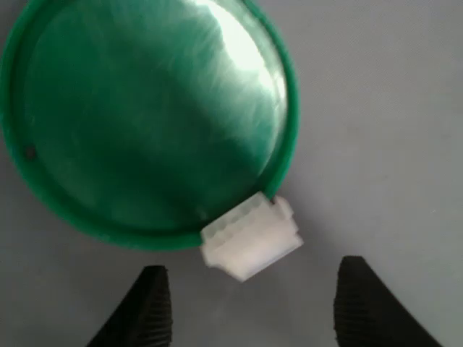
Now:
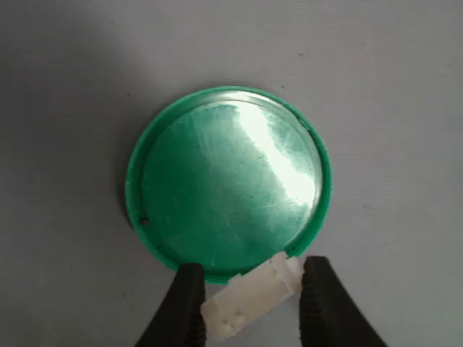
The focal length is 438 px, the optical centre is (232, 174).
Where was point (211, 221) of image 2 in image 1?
[133, 164]
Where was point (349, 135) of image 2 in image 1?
[325, 23]
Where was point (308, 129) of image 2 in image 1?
[259, 16]
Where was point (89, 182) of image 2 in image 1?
out of view
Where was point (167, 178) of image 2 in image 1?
[59, 105]
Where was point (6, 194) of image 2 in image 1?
out of view
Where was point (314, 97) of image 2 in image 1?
out of view
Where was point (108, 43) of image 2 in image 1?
out of view
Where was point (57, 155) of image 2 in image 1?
out of view
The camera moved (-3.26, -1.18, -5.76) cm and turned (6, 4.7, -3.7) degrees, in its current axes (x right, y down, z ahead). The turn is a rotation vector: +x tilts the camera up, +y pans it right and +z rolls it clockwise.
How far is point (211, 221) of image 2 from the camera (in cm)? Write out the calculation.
In image 1: (133, 164)
Lens distortion: small
Without the rotation = (133, 164) rotated by (-6, -4.7, 3.7) degrees = (94, 203)
Disparity in x = 94 - 211 = -117 px
Pixels from centre = 94 - 232 = -138 px
Depth = (focal length · move right - pixels from centre · move ahead) / disparity = (438 · (-3.26) - (-138) · (-5.76)) / (-117) = (-1427.88 - 794.88) / (-117) = -2222.76 / (-117) = 19.0 cm
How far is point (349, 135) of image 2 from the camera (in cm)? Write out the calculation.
In image 1: (325, 23)
Lens distortion: small
Without the rotation = (325, 23) rotated by (-6, -4.7, 3.7) degrees = (294, 79)
Disparity in y = 79 - 135 = -56 px
Pixels from centre = 79 - 174 = -95 px
Depth = (focal length · move down - pixels from centre · move ahead) / disparity = (438 · (-1.18) - (-95) · (-5.76)) / (-56) = (-516.84 - 547.2) / (-56) = -1064.04 / (-56) = 19.0 cm
